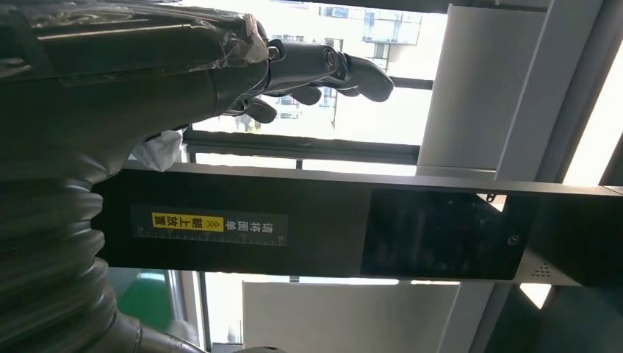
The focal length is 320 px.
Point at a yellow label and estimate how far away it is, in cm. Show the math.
Position in the image: (170, 220)
Opposite edges: (152, 220), (223, 224)
Size in the image = √((223 − 152)² + (224 − 220)²) = 71 px
Actual size ≈ 9.4 cm
Depth = focal length × actual size ÷ size in the image = 320 × 9.4 ÷ 71 = 42.4 cm
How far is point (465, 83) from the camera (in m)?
2.378
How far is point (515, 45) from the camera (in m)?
2.299
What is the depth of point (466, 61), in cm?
234.3
